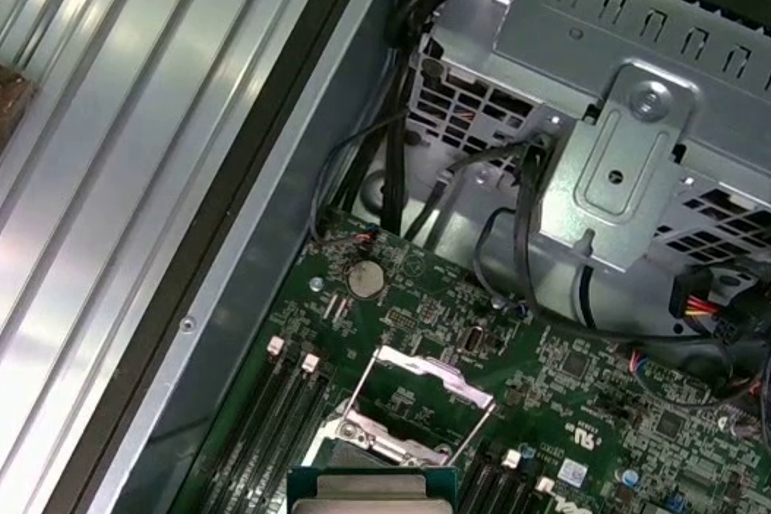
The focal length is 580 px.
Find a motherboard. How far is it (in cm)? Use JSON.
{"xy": [616, 485], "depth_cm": 30.7}
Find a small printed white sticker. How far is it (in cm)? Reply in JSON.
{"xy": [574, 470], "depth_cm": 30.9}
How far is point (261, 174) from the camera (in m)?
0.180
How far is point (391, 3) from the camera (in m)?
0.265
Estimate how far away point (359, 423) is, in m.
0.309
